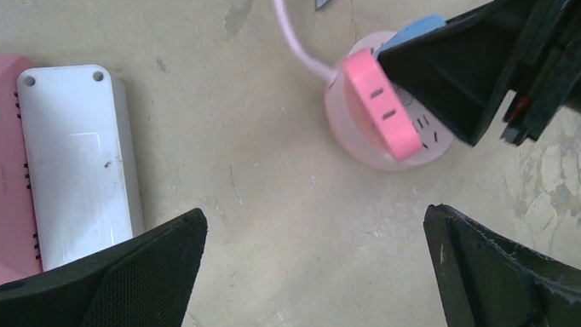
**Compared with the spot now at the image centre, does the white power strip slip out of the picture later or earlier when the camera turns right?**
earlier

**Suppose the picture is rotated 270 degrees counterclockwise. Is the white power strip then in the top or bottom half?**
top

